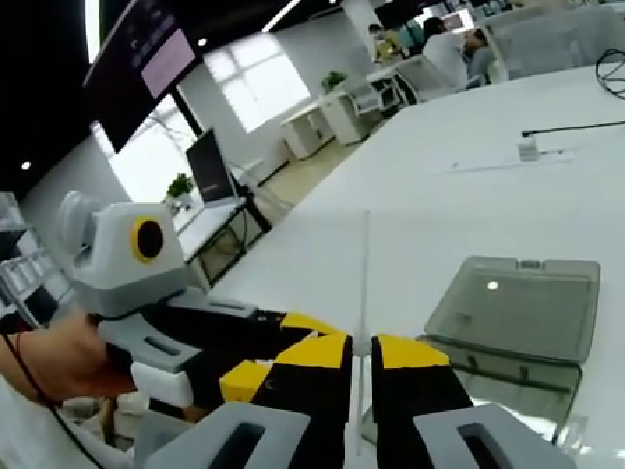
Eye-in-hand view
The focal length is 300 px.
> what is distance of the box at (515, 309) to the camera
23.4 cm.
> So is the spot at pixel (522, 409) further from the camera than 8 cm, would you say? (Y/N)
Y.
> closest to cam between the spot at pixel (332, 229) and the spot at pixel (477, 50)?
The spot at pixel (332, 229).
> What depth would a depth sensor at the camera report for the spot at pixel (169, 177)?
435.5 cm.
